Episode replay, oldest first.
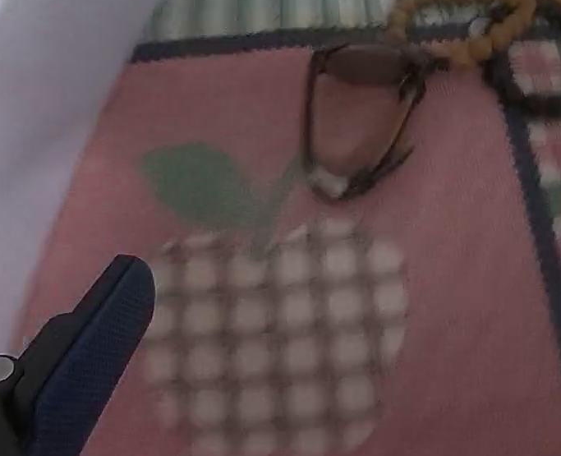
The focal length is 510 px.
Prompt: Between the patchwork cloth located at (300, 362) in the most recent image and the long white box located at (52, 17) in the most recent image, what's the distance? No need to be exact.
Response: 160mm.

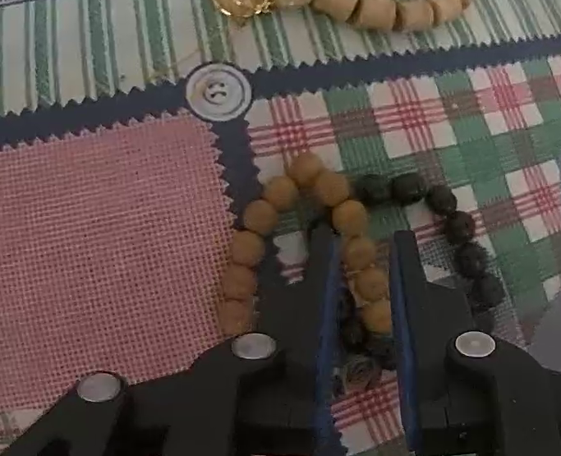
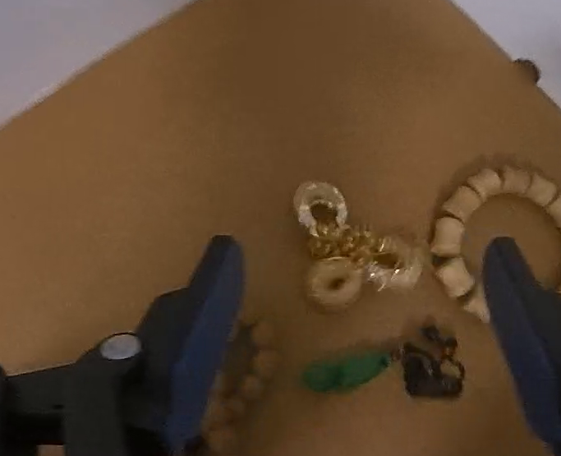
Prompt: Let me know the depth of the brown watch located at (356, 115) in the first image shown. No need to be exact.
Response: 222mm.

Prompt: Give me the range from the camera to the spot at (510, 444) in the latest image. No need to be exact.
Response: 208mm.

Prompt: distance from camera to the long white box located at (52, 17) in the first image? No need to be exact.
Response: 166mm.

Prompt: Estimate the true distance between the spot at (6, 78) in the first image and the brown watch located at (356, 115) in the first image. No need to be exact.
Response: 148mm.

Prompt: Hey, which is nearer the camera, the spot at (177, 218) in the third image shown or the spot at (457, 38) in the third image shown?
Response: The spot at (177, 218) in the third image shown.

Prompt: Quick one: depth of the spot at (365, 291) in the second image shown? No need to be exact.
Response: 172mm.

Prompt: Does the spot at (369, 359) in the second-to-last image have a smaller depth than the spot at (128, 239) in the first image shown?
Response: Yes.

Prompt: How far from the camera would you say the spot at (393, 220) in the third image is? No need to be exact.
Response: 228mm.

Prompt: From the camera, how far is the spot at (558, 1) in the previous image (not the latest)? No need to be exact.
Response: 223mm.

